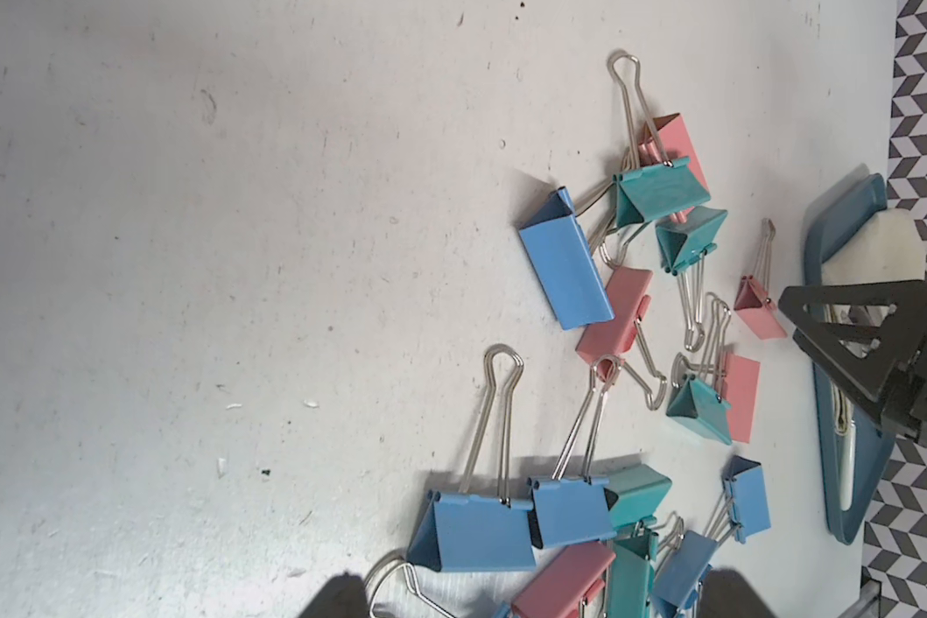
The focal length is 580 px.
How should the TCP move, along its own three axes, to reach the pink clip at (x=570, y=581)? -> The hand-frame displacement from the fingertips to the pink clip at (x=570, y=581) is 3.0 centimetres right, 15.5 centimetres down and 11.1 centimetres forward.
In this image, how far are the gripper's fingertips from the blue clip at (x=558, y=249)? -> The Euclidean distance from the gripper fingertips to the blue clip at (x=558, y=249) is 16.3 centimetres.
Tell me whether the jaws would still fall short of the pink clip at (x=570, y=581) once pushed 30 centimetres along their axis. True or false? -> false
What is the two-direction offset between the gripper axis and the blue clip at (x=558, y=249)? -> The alignment correction needed for the blue clip at (x=558, y=249) in the gripper's frame is 2.4 centimetres right and 2.4 centimetres down.
